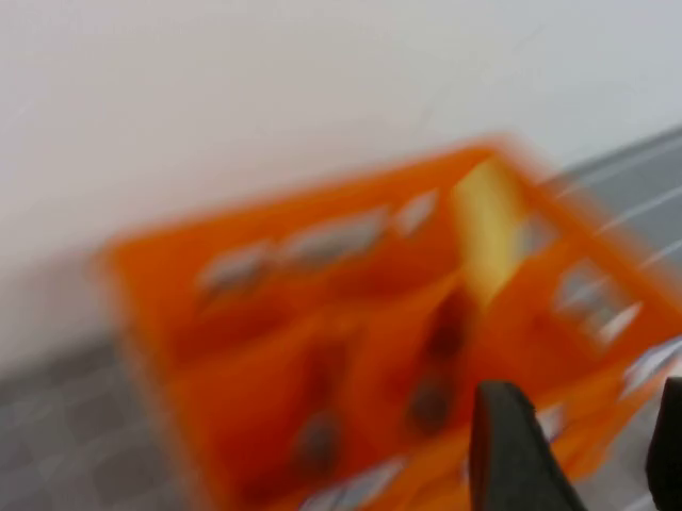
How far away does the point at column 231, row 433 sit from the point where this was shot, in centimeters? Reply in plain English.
Relative to the camera, the point at column 231, row 433 sits at a depth of 35.8 cm.
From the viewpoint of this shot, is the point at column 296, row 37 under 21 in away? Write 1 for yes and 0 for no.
1
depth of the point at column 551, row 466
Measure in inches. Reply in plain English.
Looking through the camera, the point at column 551, row 466 is about 3.2 in away.
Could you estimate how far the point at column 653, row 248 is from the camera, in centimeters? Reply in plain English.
The point at column 653, row 248 sits 47.8 cm from the camera.
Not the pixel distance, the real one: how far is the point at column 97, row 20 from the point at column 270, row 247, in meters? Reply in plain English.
A straight line from the point at column 97, row 20 to the point at column 270, row 247 would be 0.147 m long.
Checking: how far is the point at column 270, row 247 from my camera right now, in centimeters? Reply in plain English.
The point at column 270, row 247 appears at a camera distance of 37.7 cm.
